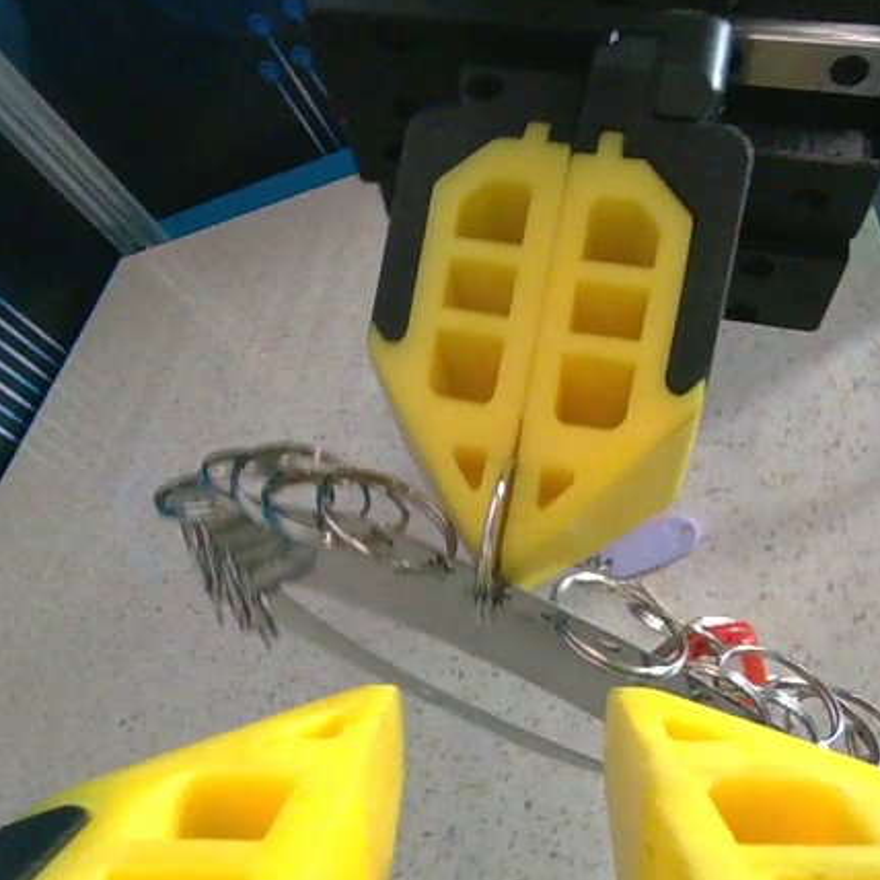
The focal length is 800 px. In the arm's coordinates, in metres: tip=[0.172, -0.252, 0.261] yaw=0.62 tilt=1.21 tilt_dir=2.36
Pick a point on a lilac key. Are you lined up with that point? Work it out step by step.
Lilac key: at (650, 545)
Spot straight below the gripper: below the image
Error right in the image ≈ -0.032 m
Error up in the image ≈ 0.175 m
Image right, in the arm's axes = (cos(yaw), sin(yaw)) = (cos(0.62), sin(0.62)) = (0.814, 0.581)
Image up, in the arm's axes = (-sin(yaw), cos(yaw)) = (-0.581, 0.814)
Move = error right * image right + error up * image up = -0.032 * (0.814, 0.581) + 0.175 * (-0.581, 0.814) = (-0.128, 0.124) m
New position = tip + move = (0.172, -0.252) + (-0.128, 0.124) = (0.044, -0.128) m
Distance to move = sqrt((-0.128)^2 + 0.124^2) = 0.178 m
Lined up (within 0.02 m)? 0.178 >= 0.02, so no
